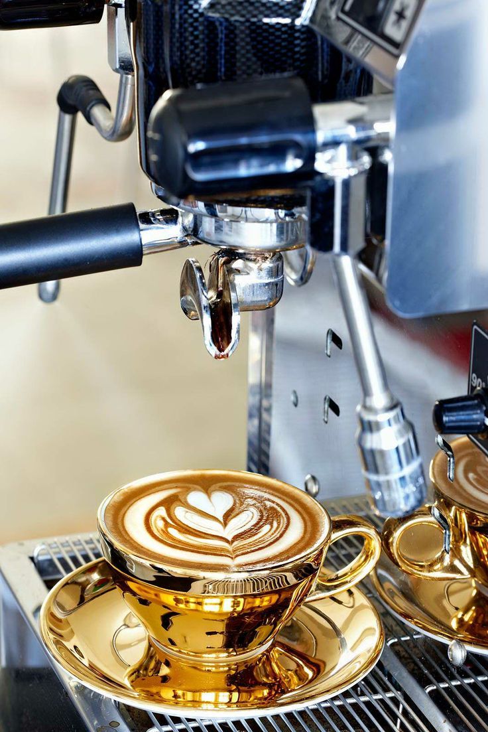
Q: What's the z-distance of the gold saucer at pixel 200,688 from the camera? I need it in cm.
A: 71 centimeters
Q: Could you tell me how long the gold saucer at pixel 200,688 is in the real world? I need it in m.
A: 0.15 meters
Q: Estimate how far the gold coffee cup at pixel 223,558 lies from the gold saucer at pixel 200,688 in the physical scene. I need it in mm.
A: 59 millimeters
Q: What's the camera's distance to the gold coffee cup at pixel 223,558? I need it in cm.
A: 72 centimeters
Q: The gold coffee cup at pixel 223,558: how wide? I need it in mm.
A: 84 millimeters
